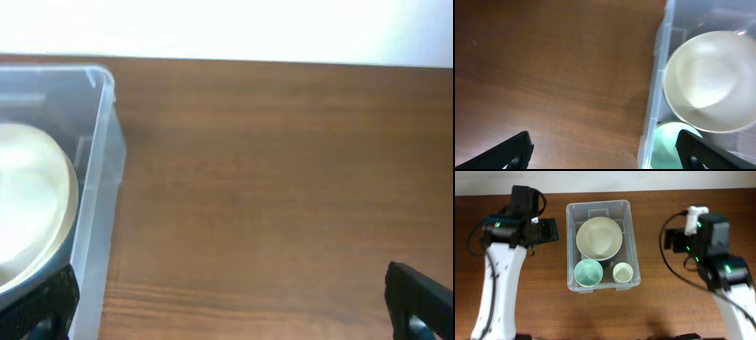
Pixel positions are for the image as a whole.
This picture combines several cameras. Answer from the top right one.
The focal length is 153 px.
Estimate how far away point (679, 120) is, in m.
0.37
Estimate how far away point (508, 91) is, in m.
0.40
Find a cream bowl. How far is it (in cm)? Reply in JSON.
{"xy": [711, 84], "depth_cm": 35.0}
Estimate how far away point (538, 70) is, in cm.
40.2
